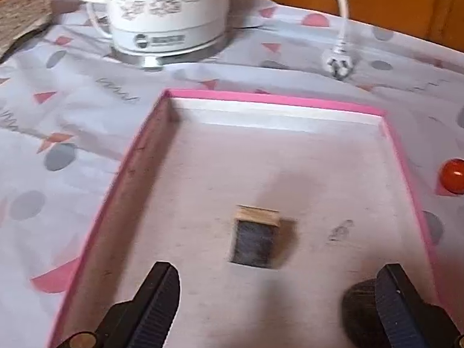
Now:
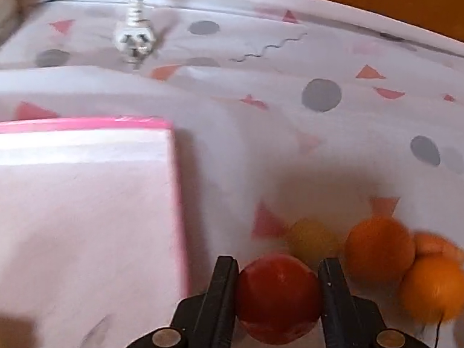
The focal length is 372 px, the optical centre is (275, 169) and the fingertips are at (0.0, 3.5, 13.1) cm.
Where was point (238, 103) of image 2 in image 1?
[419, 114]
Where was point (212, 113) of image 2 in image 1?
[404, 116]
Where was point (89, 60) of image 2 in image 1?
[307, 71]
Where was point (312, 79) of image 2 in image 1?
out of view
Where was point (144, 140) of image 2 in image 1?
[365, 122]
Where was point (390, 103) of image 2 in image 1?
out of view
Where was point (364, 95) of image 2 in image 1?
out of view
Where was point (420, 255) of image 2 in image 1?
out of view
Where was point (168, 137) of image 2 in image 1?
[388, 119]
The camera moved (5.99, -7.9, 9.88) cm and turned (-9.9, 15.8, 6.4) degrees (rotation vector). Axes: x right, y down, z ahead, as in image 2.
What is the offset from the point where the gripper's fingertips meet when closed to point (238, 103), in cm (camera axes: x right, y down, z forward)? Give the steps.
Same point in image 1: (419, 114)
Lens distortion: too large to triangulate
Depth ≈ 25.4 cm
Right of the camera = (x - centre x) · depth / focal length = (238 - 275) · 25.4 / 372 = -2.5 cm
Down from the camera = (y - centre y) · depth / focal length = (103 - 169) · 25.4 / 372 = -4.5 cm
From the fingertips = (right, down, depth) - fingertips = (-2.5, -4.5, 25.4) - (0.0, 3.5, 13.1) = (-2.5, -8.0, 12.3) cm
Would closing now pinch that exact spot? no
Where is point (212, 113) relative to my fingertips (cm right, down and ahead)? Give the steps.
Same point in image 1: (404, 116)
Lens distortion: too large to triangulate
Depth ≈ 23.9 cm
Right of the camera = (x - centre x) · depth / focal length = (212 - 275) · 23.9 / 372 = -4.0 cm
Down from the camera = (y - centre y) · depth / focal length = (113 - 169) · 23.9 / 372 = -3.6 cm
From the fingertips = (right, down, depth) - fingertips = (-4.0, -3.6, 23.9) - (0.0, 3.5, 13.1) = (-4.0, -7.1, 10.8) cm
Would closing now pinch that exact spot? no
